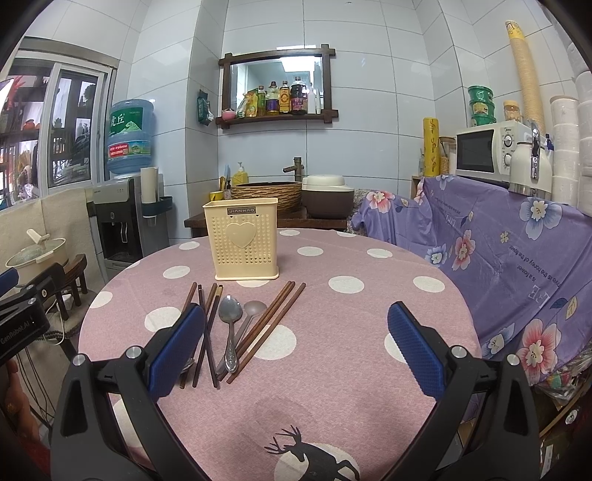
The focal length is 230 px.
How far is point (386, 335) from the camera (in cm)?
27.8
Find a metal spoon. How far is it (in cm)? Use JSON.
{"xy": [230, 319], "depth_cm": 31.8}
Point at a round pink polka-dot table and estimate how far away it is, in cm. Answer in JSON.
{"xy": [333, 370], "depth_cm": 22.9}
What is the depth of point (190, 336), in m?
0.09
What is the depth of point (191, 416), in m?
0.16
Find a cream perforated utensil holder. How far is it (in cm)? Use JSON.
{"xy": [242, 241], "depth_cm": 43.2}
